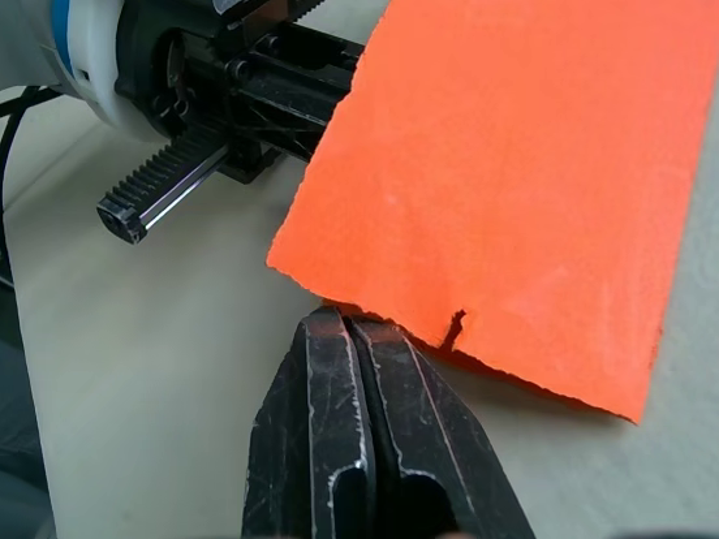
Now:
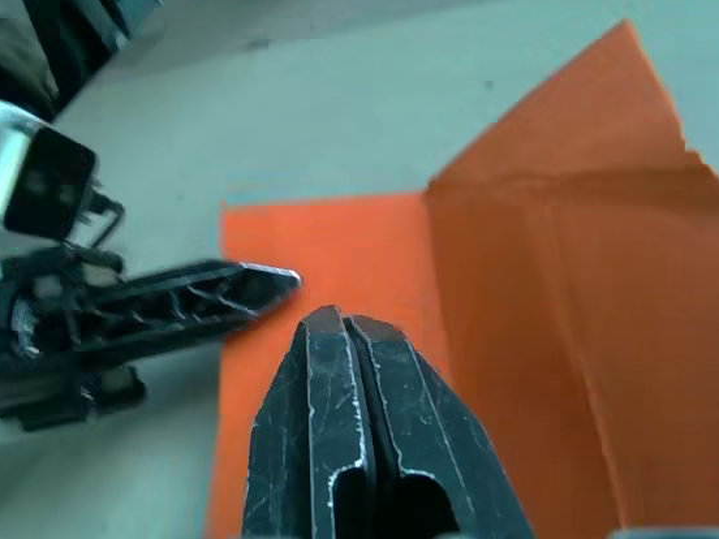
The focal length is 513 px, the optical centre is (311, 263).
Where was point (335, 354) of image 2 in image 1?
on the gripper
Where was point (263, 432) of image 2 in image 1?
on the gripper
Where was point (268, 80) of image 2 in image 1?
out of view
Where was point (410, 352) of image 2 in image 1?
on the gripper
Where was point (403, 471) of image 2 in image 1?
on the gripper
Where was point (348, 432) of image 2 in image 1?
on the gripper
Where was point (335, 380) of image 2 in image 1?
on the gripper
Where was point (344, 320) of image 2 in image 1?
on the gripper
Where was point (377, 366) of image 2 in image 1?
on the gripper
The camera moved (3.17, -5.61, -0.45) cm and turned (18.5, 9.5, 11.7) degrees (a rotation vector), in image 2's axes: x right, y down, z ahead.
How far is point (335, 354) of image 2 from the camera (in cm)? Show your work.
Same point in image 1: it moves with the camera, so can't triangulate
Depth ≈ 7.5 cm
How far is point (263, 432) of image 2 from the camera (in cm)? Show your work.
Same point in image 1: it moves with the camera, so can't triangulate
Depth ≈ 6.7 cm
